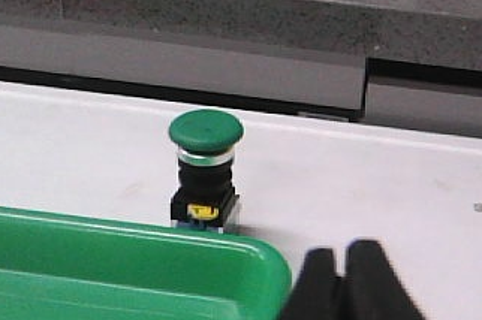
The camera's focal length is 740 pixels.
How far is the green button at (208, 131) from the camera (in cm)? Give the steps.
Real size ≈ 3.7 cm
Opposite edges: (169, 131), (243, 131)
Apparent size = 243 - 169 = 74 px
Distance = focal length × real size / apparent size = 740 × 3.7 / 74 = 37.0 cm
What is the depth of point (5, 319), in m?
0.350
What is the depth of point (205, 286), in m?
0.374
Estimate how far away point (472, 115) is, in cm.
55.0
